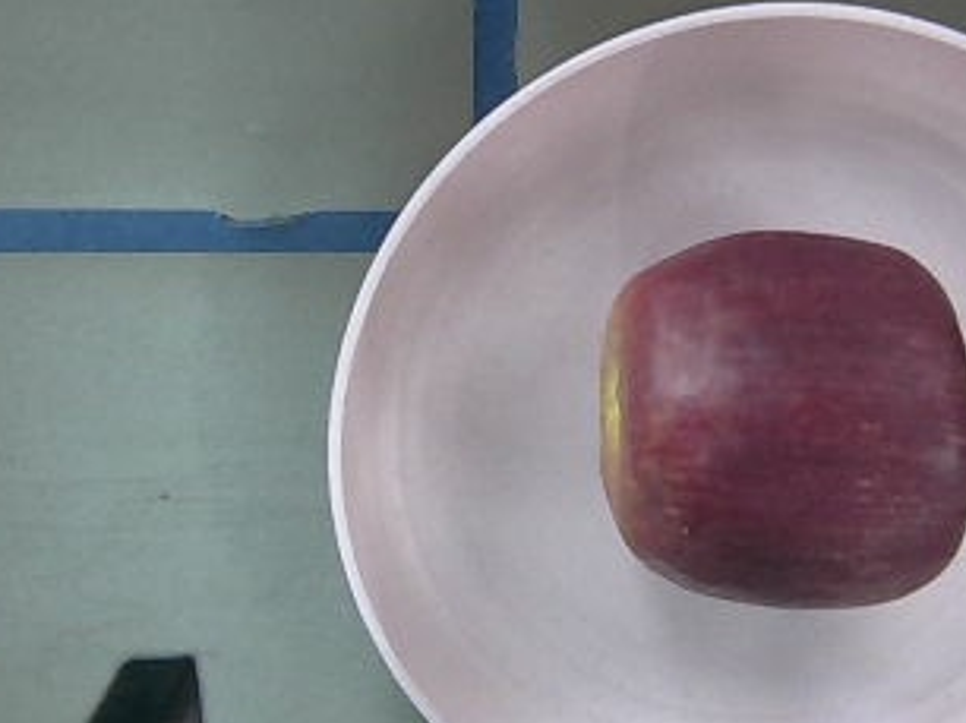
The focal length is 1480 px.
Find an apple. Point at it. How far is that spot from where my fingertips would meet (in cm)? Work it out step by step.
Where the fingertips would meet: at (643, 697), depth ≈ 15.9 cm
Apple: at (787, 383), depth ≈ 26.5 cm
Ahead = object depth - fingertip depth = 26.5 - 15.9 = 10.6 cm
Right of the fingertips ≈ 3.3 cm
Down from the fingertips ≈ -3.1 cm
Straight-line distance = √(ahead² + right² + down²) = √(10.6² + 3.3² + (-3.1)²) = 11.5 cm
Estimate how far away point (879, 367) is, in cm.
26.6
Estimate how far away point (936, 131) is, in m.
0.322
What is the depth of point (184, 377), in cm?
34.7
